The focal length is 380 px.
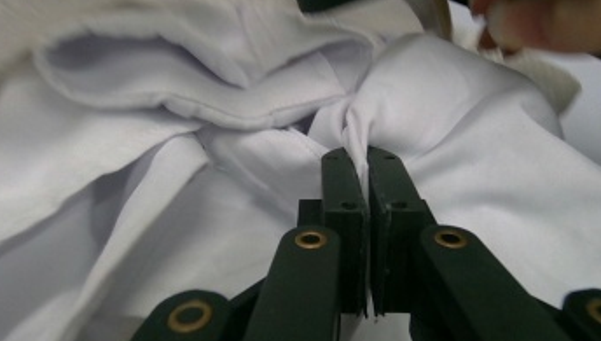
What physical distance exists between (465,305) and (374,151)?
0.180 feet

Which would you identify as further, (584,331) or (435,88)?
(435,88)

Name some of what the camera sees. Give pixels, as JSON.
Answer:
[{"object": "white garment", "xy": [210, 167]}]

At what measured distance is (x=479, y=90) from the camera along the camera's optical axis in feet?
0.433

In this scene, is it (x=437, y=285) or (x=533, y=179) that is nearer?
(x=437, y=285)

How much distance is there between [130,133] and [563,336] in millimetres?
137

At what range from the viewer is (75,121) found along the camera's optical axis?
0.141 m

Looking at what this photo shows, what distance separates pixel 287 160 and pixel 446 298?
79 millimetres

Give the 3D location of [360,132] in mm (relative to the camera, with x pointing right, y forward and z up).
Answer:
(18, 110, 11)

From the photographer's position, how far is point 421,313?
0.242ft

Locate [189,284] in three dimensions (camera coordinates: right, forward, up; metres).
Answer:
(-0.037, 0.131, -0.038)

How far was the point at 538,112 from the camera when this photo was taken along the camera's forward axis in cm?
13.1

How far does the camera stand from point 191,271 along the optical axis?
133 mm

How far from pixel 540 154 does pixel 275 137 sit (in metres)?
0.093

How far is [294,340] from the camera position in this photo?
0.051 meters

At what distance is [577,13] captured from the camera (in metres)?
0.090

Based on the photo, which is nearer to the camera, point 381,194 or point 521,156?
point 381,194

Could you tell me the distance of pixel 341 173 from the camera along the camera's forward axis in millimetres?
94
